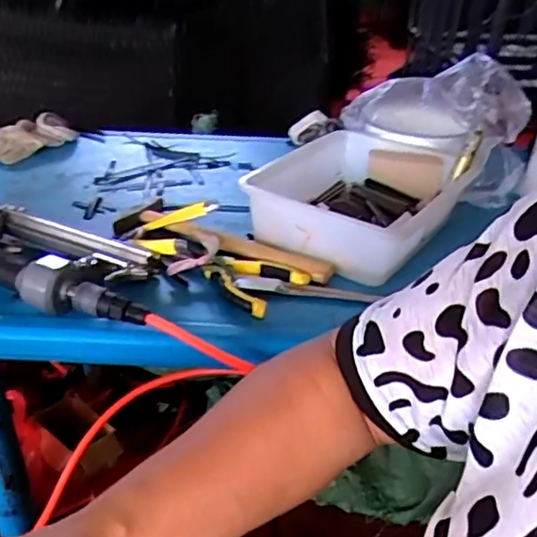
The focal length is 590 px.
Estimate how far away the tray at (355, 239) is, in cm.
72.3
